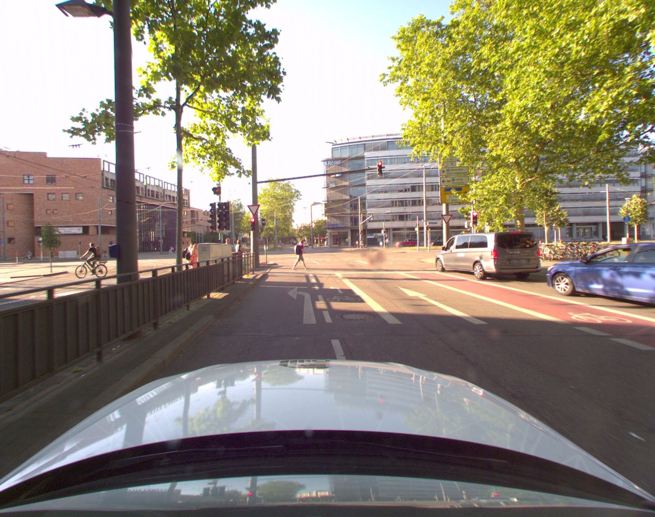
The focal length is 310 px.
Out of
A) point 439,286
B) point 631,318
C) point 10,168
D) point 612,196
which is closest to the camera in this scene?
point 631,318

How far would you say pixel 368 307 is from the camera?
7.29 metres

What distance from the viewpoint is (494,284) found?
11376mm

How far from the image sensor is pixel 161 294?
5131mm

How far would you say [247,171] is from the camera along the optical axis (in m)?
10.8

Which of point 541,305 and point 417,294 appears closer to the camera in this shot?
point 541,305

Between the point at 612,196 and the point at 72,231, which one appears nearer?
the point at 72,231

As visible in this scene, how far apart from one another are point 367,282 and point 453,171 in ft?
48.5

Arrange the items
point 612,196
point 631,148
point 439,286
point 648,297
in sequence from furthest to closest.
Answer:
point 612,196
point 631,148
point 439,286
point 648,297

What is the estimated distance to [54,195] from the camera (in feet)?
188

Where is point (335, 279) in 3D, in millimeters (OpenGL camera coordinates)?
(250, -837, -12725)

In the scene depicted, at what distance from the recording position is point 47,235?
52.3 meters

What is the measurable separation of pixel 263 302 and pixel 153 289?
10.8ft

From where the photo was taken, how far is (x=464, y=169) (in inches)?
897

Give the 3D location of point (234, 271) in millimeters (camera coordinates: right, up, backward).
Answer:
(-3308, -465, -10675)

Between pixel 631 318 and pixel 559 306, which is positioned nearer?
pixel 631 318

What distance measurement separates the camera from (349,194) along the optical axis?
7496 cm

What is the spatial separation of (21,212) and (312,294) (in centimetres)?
7781

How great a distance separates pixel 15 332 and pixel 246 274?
11870mm

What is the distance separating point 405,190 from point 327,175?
5718 centimetres

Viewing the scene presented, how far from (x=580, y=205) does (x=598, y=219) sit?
516 centimetres

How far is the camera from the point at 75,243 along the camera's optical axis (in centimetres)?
5867

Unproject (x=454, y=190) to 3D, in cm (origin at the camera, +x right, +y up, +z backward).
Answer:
(893, 481, -2284)
